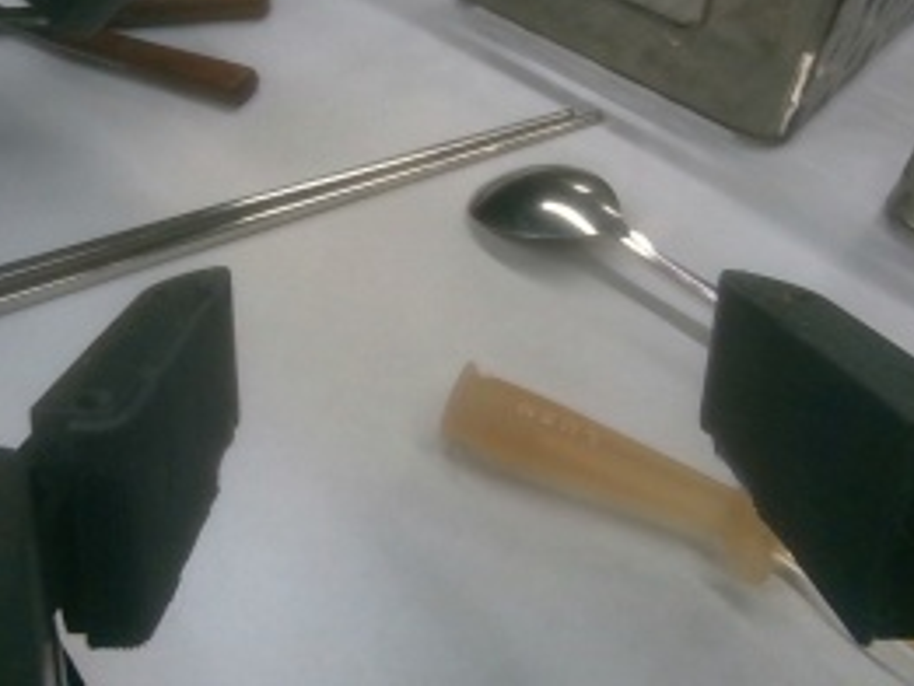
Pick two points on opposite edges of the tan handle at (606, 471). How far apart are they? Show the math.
True span ≈ 7.7 cm
Endpoints: (448, 400), (774, 547)
Span in pixels = √((774 − 448)² + (547 − 400)²) = 358 px
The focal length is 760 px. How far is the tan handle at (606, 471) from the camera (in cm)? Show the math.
Depth = focal length × true span ÷ span in pixels = 760 × 7.7 ÷ 358 = 16.3 cm
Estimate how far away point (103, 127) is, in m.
0.292
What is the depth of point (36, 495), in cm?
6.6
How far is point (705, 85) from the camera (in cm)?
25.1
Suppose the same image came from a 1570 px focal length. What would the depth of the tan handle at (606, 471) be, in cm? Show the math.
Depth = focal length × true span ÷ span in pixels = 1570 × 7.7 ÷ 358 = 33.8 cm
